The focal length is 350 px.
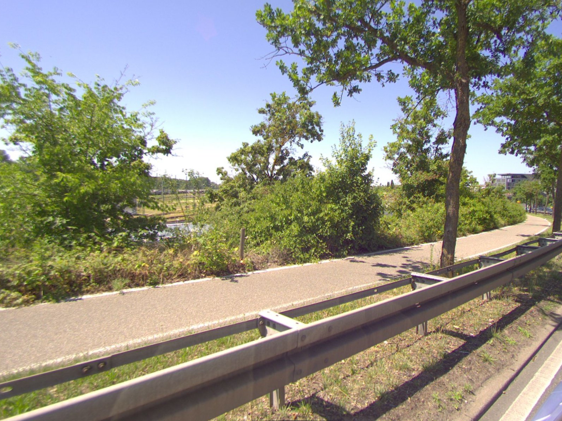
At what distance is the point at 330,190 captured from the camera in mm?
8676

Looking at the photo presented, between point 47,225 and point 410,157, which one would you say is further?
point 410,157

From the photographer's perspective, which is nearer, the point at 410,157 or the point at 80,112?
the point at 80,112

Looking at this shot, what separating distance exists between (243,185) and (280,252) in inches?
464

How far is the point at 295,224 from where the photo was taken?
25.6ft

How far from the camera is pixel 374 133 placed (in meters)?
9.64

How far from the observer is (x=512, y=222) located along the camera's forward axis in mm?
21100

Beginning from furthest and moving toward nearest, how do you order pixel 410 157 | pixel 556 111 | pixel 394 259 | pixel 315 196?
1. pixel 410 157
2. pixel 556 111
3. pixel 315 196
4. pixel 394 259

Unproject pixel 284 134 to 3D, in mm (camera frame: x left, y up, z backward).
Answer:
(-181, 3448, -16415)

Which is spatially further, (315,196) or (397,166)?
(397,166)

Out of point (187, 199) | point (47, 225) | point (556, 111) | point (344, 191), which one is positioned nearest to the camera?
point (47, 225)

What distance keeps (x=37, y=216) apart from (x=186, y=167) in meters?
2.82

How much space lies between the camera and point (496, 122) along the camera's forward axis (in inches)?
578

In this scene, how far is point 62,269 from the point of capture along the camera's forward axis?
15.5 ft

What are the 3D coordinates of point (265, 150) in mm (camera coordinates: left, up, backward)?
(665, 2479, -15029)

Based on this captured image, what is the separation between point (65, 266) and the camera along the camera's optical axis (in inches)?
185

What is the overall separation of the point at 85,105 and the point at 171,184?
6.68 ft

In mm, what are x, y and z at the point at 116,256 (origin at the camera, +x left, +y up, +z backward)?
(2493, -683, -5421)

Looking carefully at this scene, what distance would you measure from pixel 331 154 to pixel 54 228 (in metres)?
6.34

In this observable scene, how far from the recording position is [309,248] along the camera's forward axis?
7865mm

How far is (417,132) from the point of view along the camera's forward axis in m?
17.0

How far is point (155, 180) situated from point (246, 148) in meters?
8.75

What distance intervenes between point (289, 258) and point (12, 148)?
6.97 m
